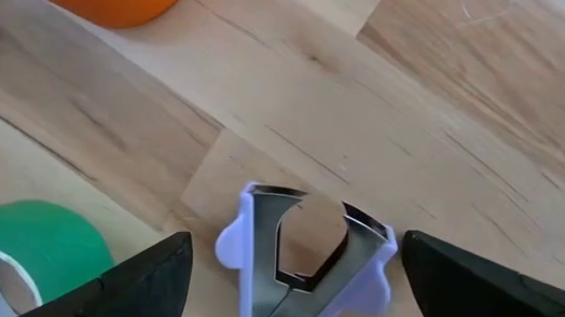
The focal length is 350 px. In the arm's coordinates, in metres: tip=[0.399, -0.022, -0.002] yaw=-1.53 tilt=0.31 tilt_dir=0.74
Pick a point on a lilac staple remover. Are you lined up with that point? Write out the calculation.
Lilac staple remover: at (266, 273)
Spot straight below the gripper: (307, 236)
Offset right in the image ≈ -0.010 m
Offset up in the image ≈ -0.007 m
Image right, in the arm's axes = (cos(yaw), sin(yaw)) = (cos(-1.53), sin(-1.53)) = (0.041, -0.999)
Image up, in the arm's axes = (-sin(yaw), cos(yaw)) = (0.999, 0.041)
Move = offset right × image right + offset up × image up = -0.010 × (0.041, -0.999) + (-0.007) × (0.999, 0.041) = (-0.007, 0.010) m
Goal = tip + move = (0.399, -0.022) + (-0.007, 0.010) = (0.392, -0.012) m
Length of the move = √((-0.007)² + 0.010²) = 0.012 m
Lined up (within 0.02 m)? 0.012 < 0.02, so yes
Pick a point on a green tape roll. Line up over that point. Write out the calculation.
Green tape roll: at (7, 259)
Spot straight below the gripper: (307, 236)
Offset right in the image ≈ -0.088 m
Offset up in the image ≈ -0.003 m
Image right, in the arm's axes = (cos(yaw), sin(yaw)) = (cos(-1.53), sin(-1.53)) = (0.041, -0.999)
Image up, in the arm's axes = (-sin(yaw), cos(yaw)) = (0.999, 0.041)
Move = offset right × image right + offset up × image up = -0.088 × (0.041, -0.999) + (-0.003) × (0.999, 0.041) = (-0.007, 0.088) m
Goal = tip + move = (0.399, -0.022) + (-0.007, 0.088) = (0.392, 0.066) m
Length of the move = √((-0.007)² + 0.088²) = 0.088 m
Lined up before moving (within 0.02 m)? 0.088 ≥ 0.02, so no
